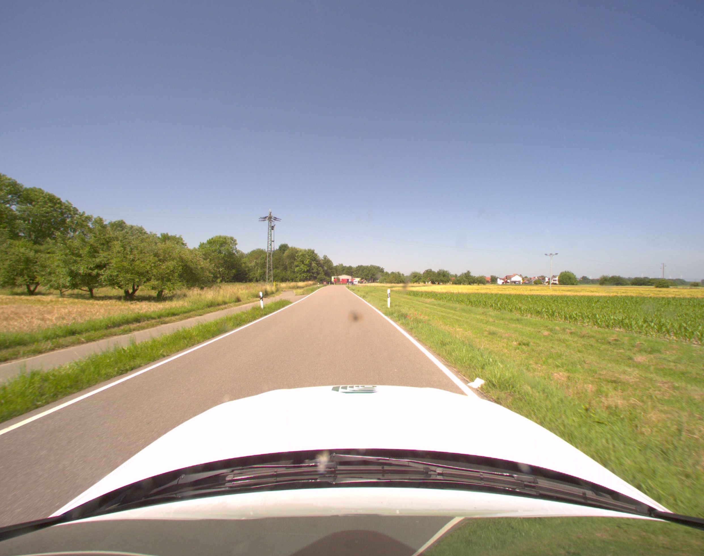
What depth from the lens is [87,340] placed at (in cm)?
834

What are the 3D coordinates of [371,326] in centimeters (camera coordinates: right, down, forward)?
(69, 164, 946)

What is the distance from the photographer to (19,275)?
25.7 m

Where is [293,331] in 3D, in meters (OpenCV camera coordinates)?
(-1.87, 1.69, 8.75)

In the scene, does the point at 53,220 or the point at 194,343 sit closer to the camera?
the point at 194,343

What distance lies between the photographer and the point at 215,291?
896 inches

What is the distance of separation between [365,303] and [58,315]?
1583cm

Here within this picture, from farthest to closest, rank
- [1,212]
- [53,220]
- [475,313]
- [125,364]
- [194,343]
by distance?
1. [53,220]
2. [1,212]
3. [475,313]
4. [194,343]
5. [125,364]

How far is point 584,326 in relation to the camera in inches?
507

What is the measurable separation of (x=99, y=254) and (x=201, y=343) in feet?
69.8

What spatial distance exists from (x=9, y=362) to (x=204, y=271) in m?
18.0

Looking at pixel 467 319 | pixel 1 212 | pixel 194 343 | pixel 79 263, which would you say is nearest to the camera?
pixel 194 343

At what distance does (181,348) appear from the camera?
6.68 m

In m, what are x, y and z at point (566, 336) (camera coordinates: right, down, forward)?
(8.17, 2.21, 10.51)

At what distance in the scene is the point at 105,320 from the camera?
10.5m

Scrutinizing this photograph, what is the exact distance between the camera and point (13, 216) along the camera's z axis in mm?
41551

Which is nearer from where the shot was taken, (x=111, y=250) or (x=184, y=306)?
(x=184, y=306)

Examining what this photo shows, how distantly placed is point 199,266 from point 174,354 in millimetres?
18568

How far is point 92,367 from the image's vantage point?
4.75 m

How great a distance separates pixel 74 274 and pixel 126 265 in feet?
12.3

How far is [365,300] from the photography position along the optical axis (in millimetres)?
23357

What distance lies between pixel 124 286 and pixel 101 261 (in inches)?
110

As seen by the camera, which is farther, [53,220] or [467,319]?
[53,220]
